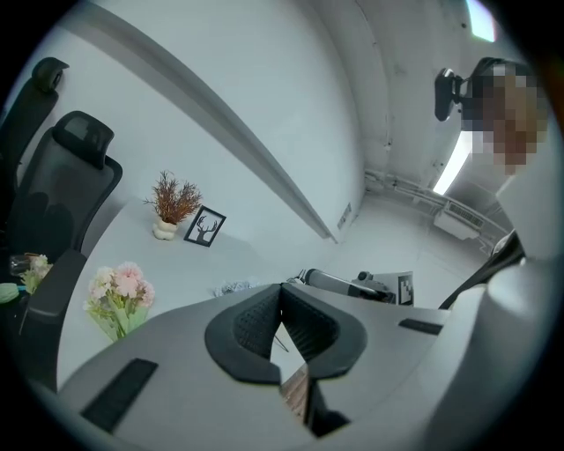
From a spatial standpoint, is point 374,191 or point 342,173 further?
point 374,191

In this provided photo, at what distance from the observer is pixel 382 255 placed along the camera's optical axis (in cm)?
240.2

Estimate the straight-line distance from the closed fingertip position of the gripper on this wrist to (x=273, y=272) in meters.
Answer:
0.90

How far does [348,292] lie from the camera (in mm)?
157

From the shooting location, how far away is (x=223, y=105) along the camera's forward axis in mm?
578

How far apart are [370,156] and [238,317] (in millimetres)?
2914

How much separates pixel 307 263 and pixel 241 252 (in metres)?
1.91

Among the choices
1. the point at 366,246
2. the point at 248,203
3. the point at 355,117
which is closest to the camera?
the point at 248,203

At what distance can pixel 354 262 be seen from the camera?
2.67m

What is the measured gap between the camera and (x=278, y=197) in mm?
1321

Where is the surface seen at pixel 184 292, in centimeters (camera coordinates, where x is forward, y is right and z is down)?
(32.0, -28.4, 20.9)

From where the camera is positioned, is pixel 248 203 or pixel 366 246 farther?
pixel 366 246

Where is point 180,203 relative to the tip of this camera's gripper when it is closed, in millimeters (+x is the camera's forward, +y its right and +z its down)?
(347, -405, -130)

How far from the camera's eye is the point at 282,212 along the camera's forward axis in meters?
1.46

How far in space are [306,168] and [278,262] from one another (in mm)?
1260

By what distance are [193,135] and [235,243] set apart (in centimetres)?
82.2

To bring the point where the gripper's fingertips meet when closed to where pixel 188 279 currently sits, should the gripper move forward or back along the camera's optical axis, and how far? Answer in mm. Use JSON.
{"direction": "forward", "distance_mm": 266}

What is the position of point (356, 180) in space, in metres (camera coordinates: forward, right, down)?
(2.266, 1.461, -0.805)

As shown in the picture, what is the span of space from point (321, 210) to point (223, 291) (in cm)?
157.8

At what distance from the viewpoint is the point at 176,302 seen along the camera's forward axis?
26.9 centimetres

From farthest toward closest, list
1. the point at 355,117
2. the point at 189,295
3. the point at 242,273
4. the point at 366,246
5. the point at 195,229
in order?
the point at 366,246 → the point at 355,117 → the point at 242,273 → the point at 195,229 → the point at 189,295

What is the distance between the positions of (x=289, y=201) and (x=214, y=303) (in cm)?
142.7

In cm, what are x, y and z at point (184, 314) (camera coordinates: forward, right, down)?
(5.8, -5.5, 5.4)

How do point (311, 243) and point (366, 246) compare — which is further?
point (366, 246)

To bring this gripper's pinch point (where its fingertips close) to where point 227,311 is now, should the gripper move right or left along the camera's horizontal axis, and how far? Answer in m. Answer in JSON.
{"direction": "left", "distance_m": 0.038}

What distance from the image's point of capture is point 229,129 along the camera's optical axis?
0.75 meters

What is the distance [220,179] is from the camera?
2.864 feet
